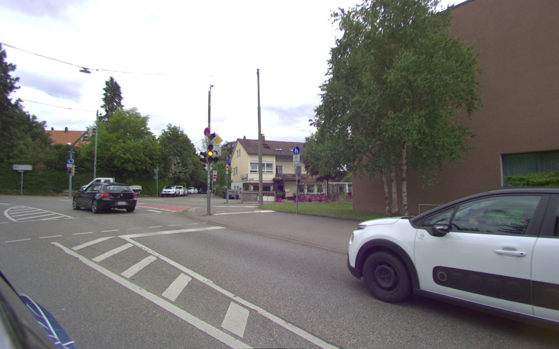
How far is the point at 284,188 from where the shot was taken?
158 feet

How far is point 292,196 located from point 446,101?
3920cm

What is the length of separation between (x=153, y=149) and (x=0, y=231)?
102 ft

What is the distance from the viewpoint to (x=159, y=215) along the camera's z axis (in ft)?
45.6

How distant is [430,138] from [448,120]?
1452 millimetres

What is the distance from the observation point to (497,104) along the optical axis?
1279 centimetres

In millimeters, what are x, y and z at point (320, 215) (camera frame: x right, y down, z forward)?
(2097, 1864, 13296)

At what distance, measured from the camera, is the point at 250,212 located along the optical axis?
15.2m

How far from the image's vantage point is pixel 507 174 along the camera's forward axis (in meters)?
12.9

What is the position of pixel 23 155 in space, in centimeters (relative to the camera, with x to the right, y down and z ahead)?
(-2762, -189, 3193)

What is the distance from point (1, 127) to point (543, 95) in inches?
1711

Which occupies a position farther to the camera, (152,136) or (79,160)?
(152,136)

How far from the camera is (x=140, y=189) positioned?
34117 mm

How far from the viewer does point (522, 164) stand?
12.5 meters

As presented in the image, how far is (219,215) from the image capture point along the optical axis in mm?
14079

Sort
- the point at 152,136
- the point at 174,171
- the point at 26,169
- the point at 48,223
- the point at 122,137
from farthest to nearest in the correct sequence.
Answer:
1. the point at 174,171
2. the point at 152,136
3. the point at 122,137
4. the point at 26,169
5. the point at 48,223

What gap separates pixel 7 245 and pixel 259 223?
7140 mm

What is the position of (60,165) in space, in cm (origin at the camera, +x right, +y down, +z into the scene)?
(-2391, -85, 3238)

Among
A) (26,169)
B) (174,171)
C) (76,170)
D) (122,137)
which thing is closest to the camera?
(26,169)

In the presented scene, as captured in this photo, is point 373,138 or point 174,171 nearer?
point 373,138

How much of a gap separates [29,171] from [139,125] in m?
13.0

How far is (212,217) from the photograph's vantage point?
13.2m

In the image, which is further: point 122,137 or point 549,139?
point 122,137
